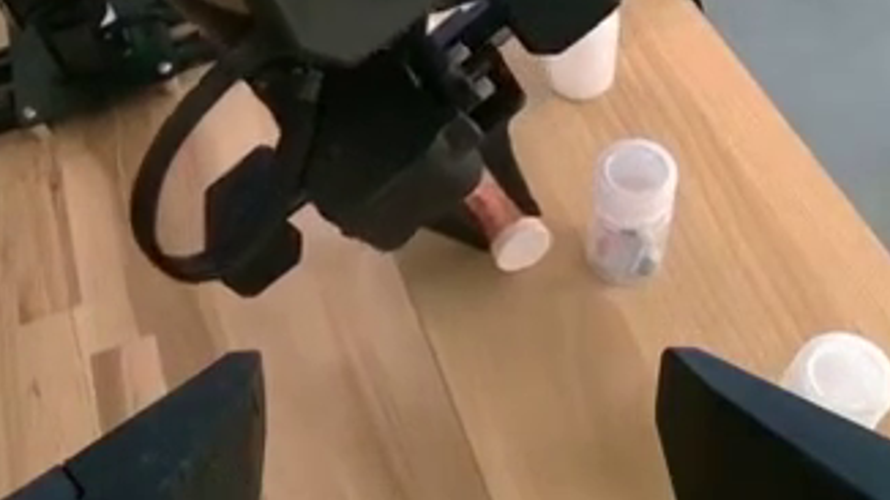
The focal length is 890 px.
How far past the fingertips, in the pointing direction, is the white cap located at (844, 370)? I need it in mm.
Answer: 159
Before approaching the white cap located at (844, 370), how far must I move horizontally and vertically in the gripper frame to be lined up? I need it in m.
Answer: right: 0.138, down: 0.088
